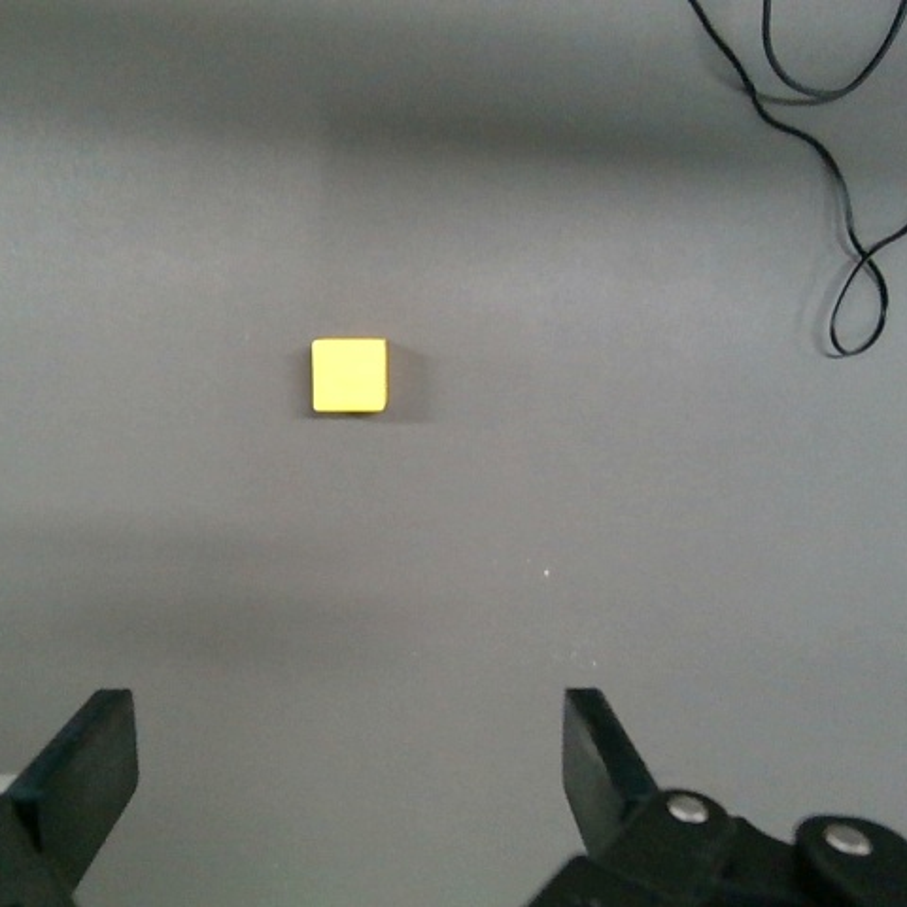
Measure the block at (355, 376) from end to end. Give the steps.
Real span ≈ 5.1 cm
Opposite edges: (312, 376), (386, 376)
Apparent span = 386 - 312 = 74 px
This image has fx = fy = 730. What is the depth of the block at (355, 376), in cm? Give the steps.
Depth = focal length · real span / apparent span = 730 · 5.1 / 74 = 50.3 cm
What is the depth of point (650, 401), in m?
0.555
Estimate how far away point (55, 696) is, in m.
0.617
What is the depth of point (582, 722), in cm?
13.2
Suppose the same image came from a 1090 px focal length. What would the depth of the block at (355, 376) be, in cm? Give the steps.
Depth = focal length · real span / apparent span = 1090 · 5.1 / 74 = 75.1 cm
